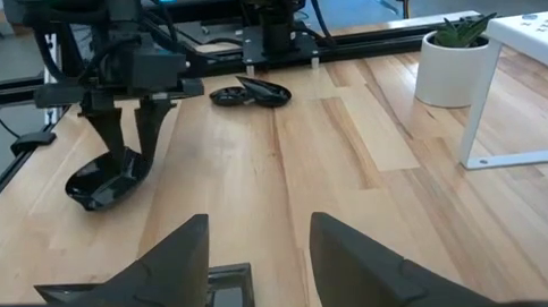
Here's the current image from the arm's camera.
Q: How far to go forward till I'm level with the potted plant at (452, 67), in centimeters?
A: Depth-wise, along the approach, the potted plant at (452, 67) lies in front of the fingers by 33.7 centimeters.
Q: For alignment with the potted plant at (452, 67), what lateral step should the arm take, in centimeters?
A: Seen from the wrist camera, the potted plant at (452, 67) is offset from the fingertips by 24.5 centimeters right.
